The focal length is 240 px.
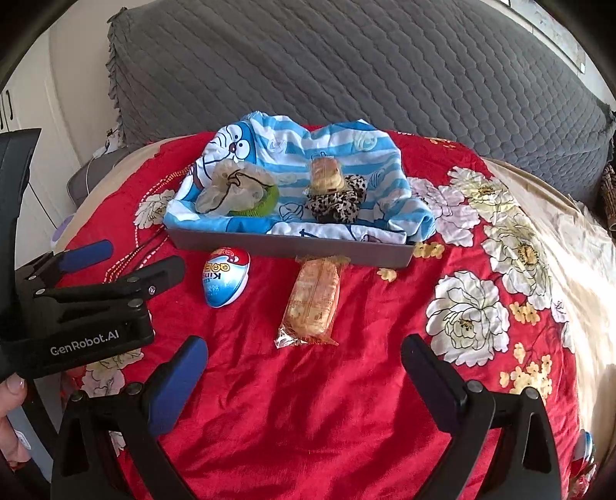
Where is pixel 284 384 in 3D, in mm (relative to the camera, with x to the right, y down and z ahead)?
(-19, 99, 185)

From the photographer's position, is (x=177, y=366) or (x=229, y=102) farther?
(x=229, y=102)

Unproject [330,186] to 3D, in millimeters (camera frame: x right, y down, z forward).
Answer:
(27, -95, 261)

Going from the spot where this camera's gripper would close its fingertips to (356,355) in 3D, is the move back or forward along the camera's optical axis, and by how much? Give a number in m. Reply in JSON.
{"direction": "forward", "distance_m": 0.060}

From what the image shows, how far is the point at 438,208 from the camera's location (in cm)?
29.7

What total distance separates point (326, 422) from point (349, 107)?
2.140ft

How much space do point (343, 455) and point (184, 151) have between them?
23.51 inches

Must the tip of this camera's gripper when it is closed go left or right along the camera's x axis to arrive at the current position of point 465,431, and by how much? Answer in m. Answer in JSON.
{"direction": "right", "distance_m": 0.045}

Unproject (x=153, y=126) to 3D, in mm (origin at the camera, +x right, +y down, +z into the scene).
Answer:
(-496, -461, 541)

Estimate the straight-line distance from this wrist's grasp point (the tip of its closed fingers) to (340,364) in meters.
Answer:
0.077

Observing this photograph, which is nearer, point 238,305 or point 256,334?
point 256,334

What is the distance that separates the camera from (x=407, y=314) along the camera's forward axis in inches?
8.33

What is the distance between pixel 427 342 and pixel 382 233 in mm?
113

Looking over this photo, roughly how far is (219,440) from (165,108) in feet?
2.667

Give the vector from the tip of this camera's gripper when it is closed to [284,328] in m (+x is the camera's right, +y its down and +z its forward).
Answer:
(-0.020, 0.015, 0.068)

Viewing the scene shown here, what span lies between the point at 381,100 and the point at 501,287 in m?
0.538

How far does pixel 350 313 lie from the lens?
0.709 feet

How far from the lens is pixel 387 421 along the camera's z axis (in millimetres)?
156

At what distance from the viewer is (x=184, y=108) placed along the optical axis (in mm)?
513

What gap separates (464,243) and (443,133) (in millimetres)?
476

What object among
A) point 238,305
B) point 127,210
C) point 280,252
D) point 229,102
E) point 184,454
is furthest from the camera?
point 229,102

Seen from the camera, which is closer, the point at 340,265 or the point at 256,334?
the point at 256,334

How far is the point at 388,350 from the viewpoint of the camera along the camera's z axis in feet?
0.638

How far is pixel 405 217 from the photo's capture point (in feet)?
0.677

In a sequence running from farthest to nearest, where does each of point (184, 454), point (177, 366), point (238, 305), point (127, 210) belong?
point (127, 210) → point (238, 305) → point (184, 454) → point (177, 366)

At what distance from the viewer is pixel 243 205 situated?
0.276 m

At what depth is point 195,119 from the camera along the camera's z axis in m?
0.541
